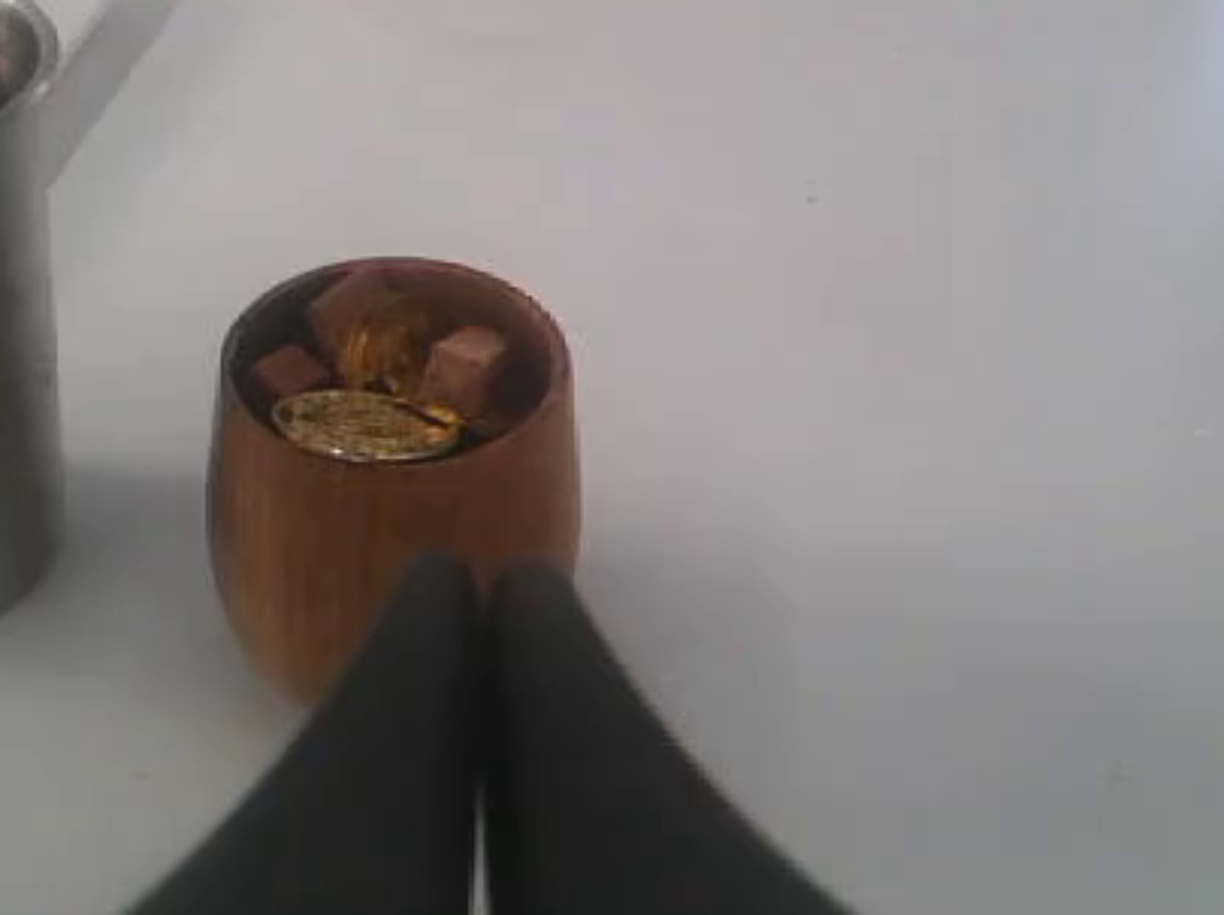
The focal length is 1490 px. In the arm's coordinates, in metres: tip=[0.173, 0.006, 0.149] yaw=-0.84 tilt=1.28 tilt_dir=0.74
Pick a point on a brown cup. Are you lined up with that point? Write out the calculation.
Brown cup: pixel (318, 539)
Going straight down, the gripper lands: below the image
Offset right in the image: about -0.028 m
Offset up in the image: about 0.117 m
Image right, in the arm's axes = (cos(yaw), sin(yaw)) = (cos(-0.84), sin(-0.84)) = (0.667, -0.745)
Image up, in the arm's axes = (-sin(yaw), cos(yaw)) = (0.745, 0.667)
Move = offset right * image right + offset up * image up = -0.028 * (0.667, -0.745) + 0.117 * (0.745, 0.667) = (0.068, 0.099) m
New position = tip + move = (0.173, 0.006) + (0.068, 0.099) = (0.241, 0.105) m
Length of the move = sqrt(0.068^2 + 0.099^2) = 0.120 m
Lined up (within 0.02 m)? 0.120 >= 0.02, so no
